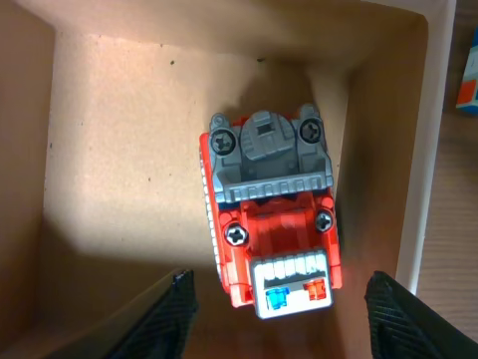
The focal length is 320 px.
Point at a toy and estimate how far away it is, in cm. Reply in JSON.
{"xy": [266, 164], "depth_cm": 14.7}
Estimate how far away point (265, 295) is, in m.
0.135
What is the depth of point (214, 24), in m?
0.154
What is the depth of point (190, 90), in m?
0.198
